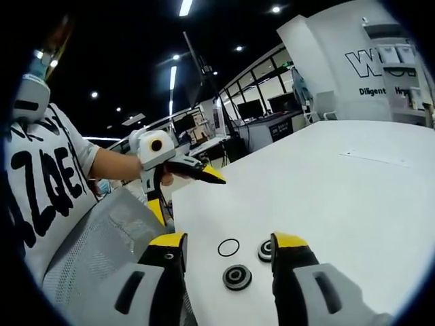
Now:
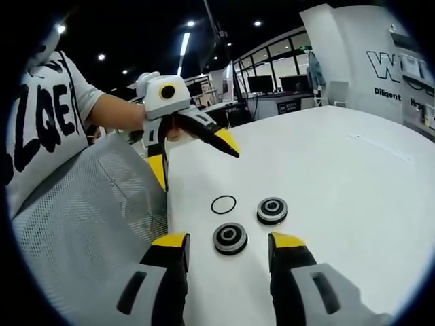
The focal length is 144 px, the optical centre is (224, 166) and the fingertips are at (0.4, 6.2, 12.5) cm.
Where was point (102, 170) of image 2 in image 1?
[113, 224]
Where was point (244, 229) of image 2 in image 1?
[248, 269]
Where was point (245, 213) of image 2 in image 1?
[248, 254]
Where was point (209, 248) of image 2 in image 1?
[219, 287]
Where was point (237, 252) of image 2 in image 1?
[243, 288]
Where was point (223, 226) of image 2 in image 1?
[230, 268]
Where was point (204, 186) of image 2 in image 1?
[208, 230]
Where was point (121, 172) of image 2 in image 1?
[129, 221]
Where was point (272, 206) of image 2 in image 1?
[270, 247]
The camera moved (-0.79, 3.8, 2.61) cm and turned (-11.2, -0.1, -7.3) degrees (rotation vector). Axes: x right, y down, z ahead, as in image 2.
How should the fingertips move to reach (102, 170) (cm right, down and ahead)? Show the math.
Same point in image 1: (113, 224)
Lens distortion: too large to triangulate
Estimated depth ≈ 19.7 cm
Right of the camera ≈ -22.9 cm
Down from the camera ≈ 0.8 cm
From the fingertips = (right, down, depth) - fingertips = (-22.9, 0.8, 19.7) - (0.4, 6.2, 12.5) = (-23.3, -5.4, 7.2) cm
Between the fingers? no
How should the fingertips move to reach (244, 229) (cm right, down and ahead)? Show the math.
Same point in image 1: (248, 269)
Lens distortion: too large to triangulate
Estimated depth ≈ 16.9 cm
Right of the camera ≈ 2.5 cm
Down from the camera ≈ 7.9 cm
From the fingertips = (right, down, depth) - fingertips = (2.5, 7.9, 16.9) - (0.4, 6.2, 12.5) = (2.1, 1.7, 4.4) cm
Between the fingers? no
